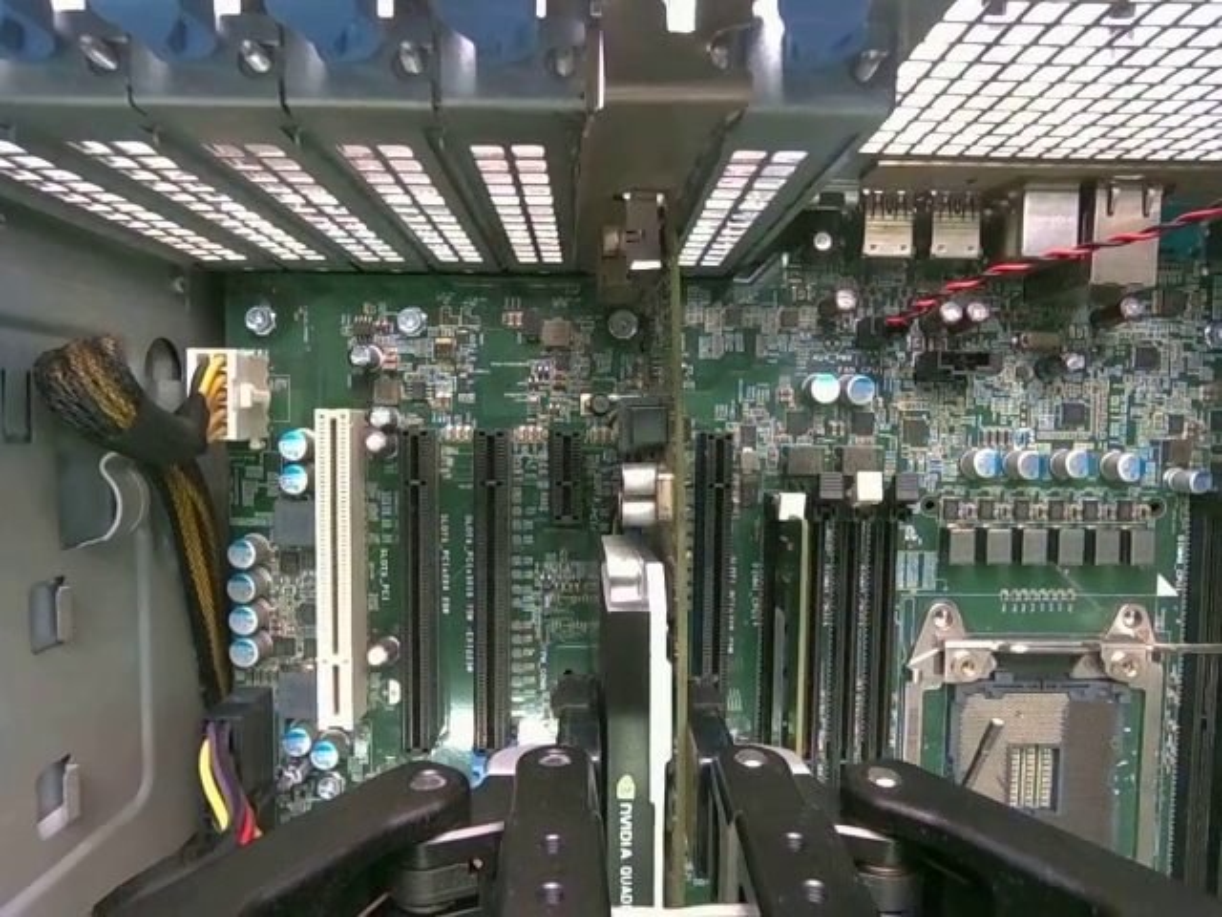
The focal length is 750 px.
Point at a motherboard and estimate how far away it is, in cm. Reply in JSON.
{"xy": [930, 524], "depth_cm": 21.5}
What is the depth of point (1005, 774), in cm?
21.7
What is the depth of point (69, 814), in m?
0.159
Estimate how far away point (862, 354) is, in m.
0.212
